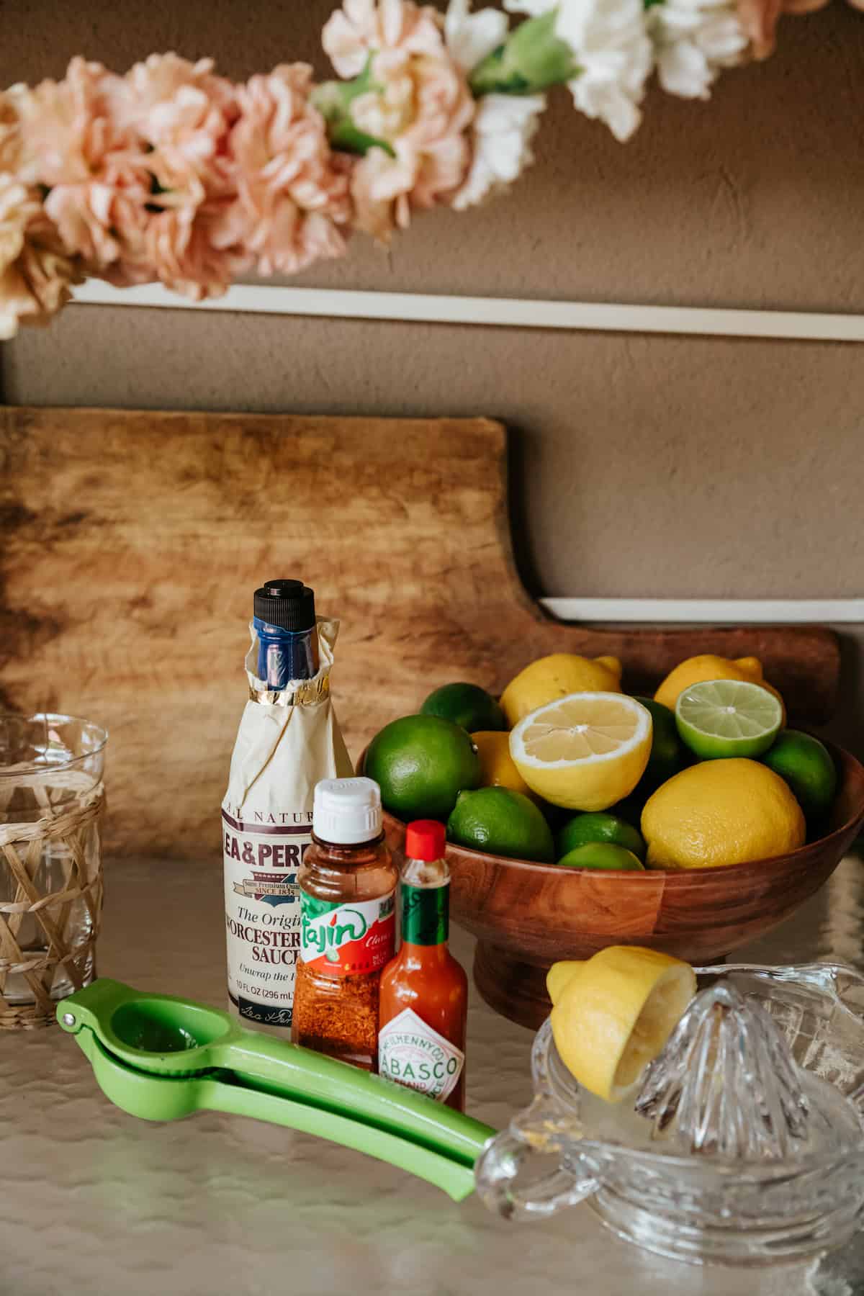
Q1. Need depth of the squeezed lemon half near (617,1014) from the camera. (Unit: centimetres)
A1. 73 centimetres

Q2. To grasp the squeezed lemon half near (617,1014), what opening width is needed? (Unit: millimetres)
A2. 62 millimetres

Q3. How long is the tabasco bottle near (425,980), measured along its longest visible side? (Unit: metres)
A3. 0.12 metres

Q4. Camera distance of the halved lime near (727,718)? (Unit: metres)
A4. 0.90 metres

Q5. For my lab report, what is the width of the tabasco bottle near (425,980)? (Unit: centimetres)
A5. 4 centimetres

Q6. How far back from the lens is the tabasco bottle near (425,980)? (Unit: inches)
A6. 31 inches

